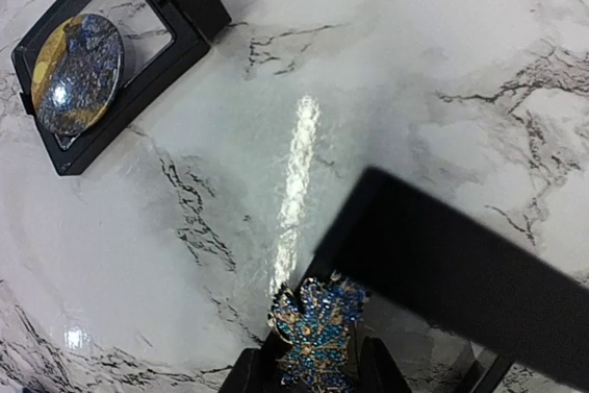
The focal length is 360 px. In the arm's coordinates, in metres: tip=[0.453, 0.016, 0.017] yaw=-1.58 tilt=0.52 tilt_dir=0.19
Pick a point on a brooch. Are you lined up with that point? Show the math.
Brooch: at (314, 320)
Spot straight below the gripper: (303, 359)
Error right in the picture ≈ 0.004 m
Error up in the picture ≈ 0.012 m
Picture right, in the arm's axes = (cos(yaw), sin(yaw)) = (cos(-1.58), sin(-1.58)) = (-0.009, -1.000)
Picture up, in the arm's axes = (-sin(yaw), cos(yaw)) = (1.000, -0.009)
Move = error right * picture right + error up * picture up = 0.004 * (-0.009, -1.000) + 0.012 * (1.000, -0.009) = (0.012, -0.004) m
Target = tip + move = (0.453, 0.016) + (0.012, -0.004) = (0.465, 0.012) m
Length of the move = sqrt(0.012^2 + (-0.004)^2) = 0.013 m
Lined up (within 0.02 m)? 0.013 < 0.02, so yes
